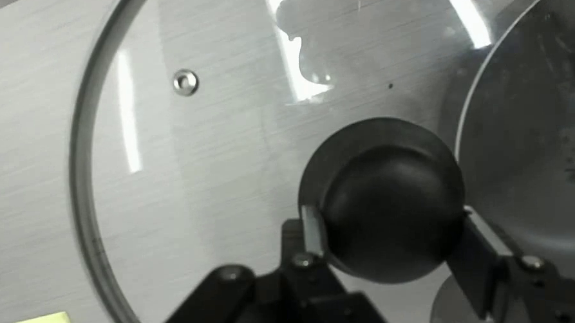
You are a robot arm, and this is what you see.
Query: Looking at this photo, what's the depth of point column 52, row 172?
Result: Somewhere near 47.2 centimetres.
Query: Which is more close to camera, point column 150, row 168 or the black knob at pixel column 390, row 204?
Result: That would be the black knob at pixel column 390, row 204.
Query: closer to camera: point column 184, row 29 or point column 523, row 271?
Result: Closer: point column 523, row 271
